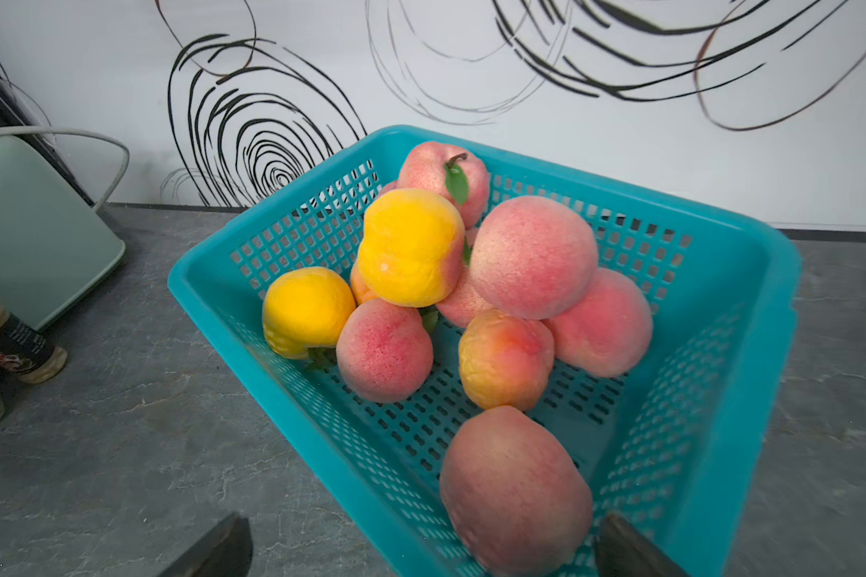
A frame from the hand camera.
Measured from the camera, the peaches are 197 mm away.
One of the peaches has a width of 69 mm.
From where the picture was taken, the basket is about 191 mm away.
